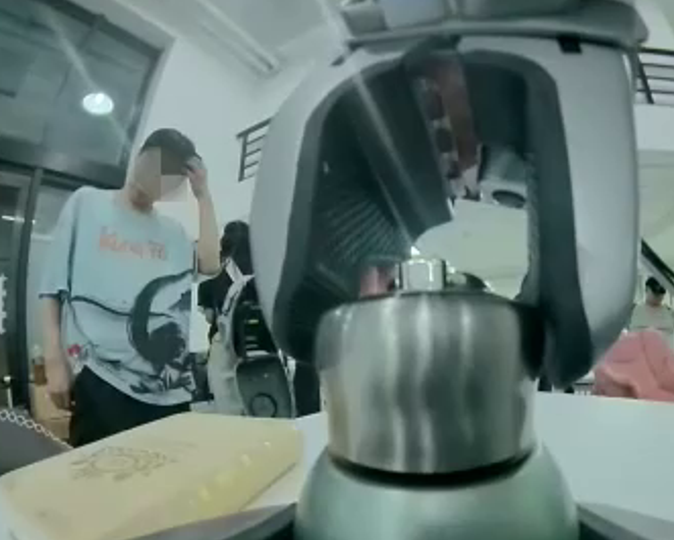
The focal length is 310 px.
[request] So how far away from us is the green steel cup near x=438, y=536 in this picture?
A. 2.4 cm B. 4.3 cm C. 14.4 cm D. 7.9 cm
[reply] B.
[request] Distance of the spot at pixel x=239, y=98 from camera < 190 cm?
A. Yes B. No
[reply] B.
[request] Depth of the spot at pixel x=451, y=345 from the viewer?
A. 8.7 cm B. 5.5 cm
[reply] B.
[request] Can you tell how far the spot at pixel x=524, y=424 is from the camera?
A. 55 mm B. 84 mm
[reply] A.
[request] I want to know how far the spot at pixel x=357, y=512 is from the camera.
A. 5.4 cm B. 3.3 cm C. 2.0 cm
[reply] A.
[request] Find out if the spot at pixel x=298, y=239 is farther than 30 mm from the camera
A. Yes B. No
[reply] A.
